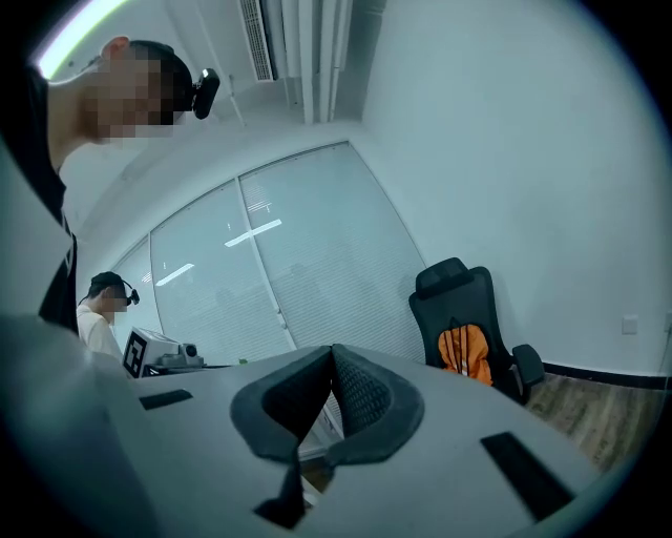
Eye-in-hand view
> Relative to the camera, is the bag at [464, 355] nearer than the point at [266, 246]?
Yes
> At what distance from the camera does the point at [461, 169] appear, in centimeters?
Maybe 67.3 cm.
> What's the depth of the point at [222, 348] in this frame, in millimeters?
Approximately 917 mm.
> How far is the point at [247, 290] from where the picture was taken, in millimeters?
Around 1014 mm.
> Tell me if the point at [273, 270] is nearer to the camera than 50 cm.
No
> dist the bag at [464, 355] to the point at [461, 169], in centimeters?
They're about 97.5 cm apart.
